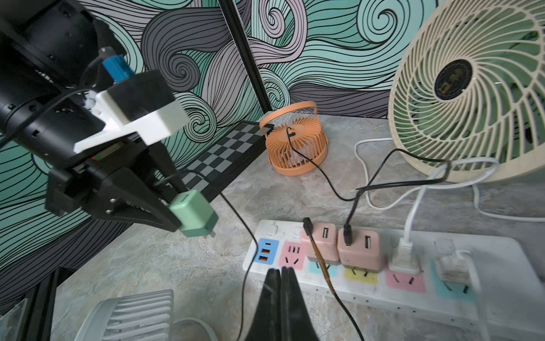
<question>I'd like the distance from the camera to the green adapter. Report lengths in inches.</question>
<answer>7.7 inches.</answer>
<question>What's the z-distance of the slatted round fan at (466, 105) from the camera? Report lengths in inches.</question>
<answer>8.9 inches.</answer>
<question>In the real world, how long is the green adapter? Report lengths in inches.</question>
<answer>2.1 inches.</answer>
